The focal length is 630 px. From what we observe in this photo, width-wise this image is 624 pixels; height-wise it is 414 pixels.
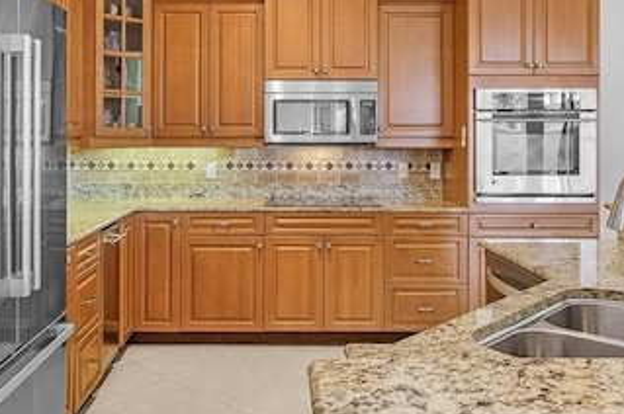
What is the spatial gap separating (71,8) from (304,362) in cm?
256

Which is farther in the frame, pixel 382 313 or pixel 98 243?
pixel 382 313

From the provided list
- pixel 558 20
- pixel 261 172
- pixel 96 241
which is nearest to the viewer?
pixel 96 241

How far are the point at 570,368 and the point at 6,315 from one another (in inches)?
61.7

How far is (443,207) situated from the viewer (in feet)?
13.7

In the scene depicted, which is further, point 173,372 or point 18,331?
point 173,372

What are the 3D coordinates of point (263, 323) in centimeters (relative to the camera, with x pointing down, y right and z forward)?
(73, -32, 417)

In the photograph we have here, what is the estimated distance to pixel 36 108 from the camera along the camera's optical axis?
2.00 meters

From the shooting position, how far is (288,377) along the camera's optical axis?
3687mm

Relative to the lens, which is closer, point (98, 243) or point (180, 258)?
point (98, 243)

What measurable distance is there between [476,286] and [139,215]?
2188 millimetres

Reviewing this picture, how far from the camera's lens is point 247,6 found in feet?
13.9

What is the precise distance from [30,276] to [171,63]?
2.59 metres

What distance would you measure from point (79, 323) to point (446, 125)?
264 centimetres

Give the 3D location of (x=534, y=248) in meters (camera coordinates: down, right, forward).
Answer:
(0.15, 0.82, 2.40)

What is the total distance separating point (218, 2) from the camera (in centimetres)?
423

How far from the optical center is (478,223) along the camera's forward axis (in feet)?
13.4

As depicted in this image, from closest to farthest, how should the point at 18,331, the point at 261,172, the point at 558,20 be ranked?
the point at 18,331 → the point at 558,20 → the point at 261,172

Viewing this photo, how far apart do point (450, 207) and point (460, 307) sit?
2.07 ft

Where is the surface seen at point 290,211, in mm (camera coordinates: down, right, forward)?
(21, -139, 4076)

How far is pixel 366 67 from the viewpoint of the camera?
4.19 metres

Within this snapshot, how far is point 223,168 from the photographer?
468 centimetres

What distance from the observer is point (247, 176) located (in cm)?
469
